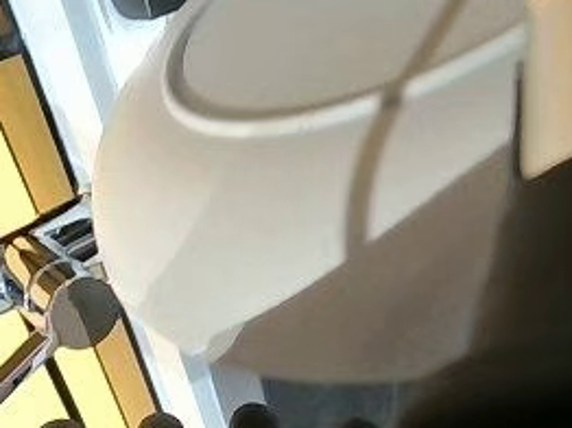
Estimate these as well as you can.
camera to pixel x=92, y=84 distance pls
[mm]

Maybe 344 millimetres.

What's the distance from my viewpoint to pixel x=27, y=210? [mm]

It's about 403 millimetres away.

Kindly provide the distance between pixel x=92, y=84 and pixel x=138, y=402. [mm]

About 277 millimetres, straight-line.

